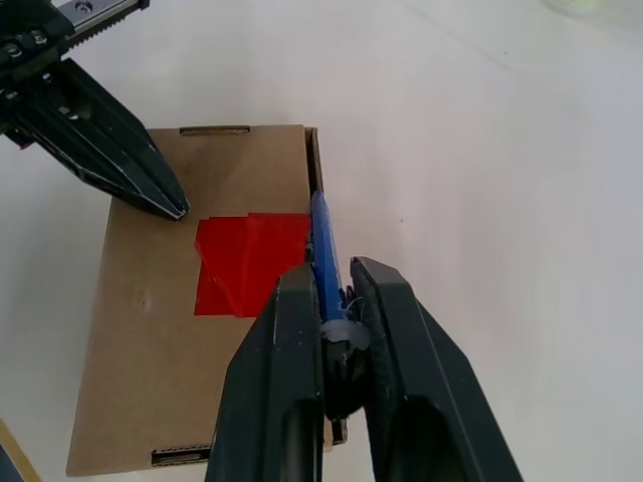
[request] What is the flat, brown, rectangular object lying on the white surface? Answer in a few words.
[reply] A cardboard box
[request] Where along the depth axis is the point at x=241, y=320, counting from the camera? A rough figure will do. Reply in plain English.
[reply] Roughly 14 cm from the viewpoint.
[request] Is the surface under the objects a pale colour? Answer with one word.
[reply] Yes
[request] Taking depth into account, what's the distance between the point at x=97, y=125 and the blue cutter at pixel x=323, y=235? A rough figure will do. Reply in plain English.
[reply] Somewhere around 12 cm.
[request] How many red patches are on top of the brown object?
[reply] There is one red patch.
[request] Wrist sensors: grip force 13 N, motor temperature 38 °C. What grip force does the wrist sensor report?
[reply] The reported grip force is 13 N.
[request] How far from the camera would you say the blue cutter at pixel x=323, y=235 is? A rough figure will do. Reply in plain English.
[reply] Looks like 11 cm.
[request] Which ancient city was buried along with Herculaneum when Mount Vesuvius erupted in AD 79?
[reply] Pompeii was buried in that eruption.
